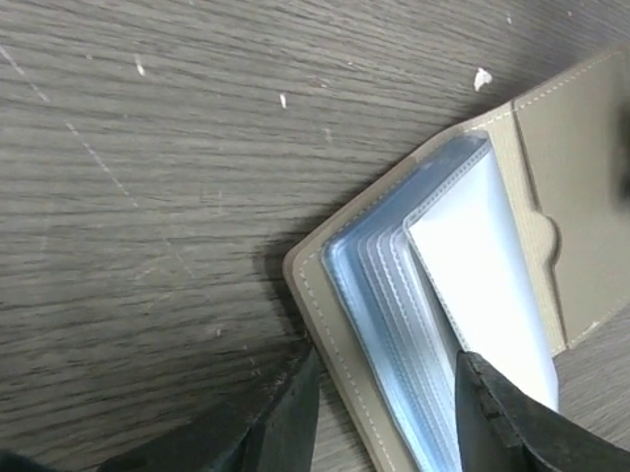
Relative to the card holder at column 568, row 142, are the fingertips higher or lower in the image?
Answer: Lower.
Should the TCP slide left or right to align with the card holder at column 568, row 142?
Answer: Right.
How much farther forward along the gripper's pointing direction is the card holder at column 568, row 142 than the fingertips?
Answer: ~3.4 inches.
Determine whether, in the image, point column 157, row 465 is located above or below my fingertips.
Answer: Below.
